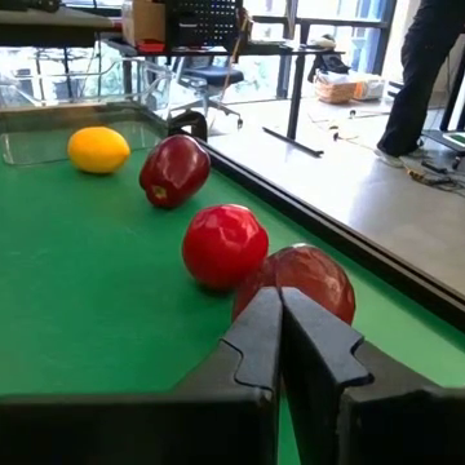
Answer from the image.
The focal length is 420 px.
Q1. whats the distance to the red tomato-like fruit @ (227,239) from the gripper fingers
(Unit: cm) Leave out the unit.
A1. 20.8

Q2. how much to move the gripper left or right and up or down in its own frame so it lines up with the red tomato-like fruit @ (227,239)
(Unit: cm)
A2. left: 2.5, down: 6.0

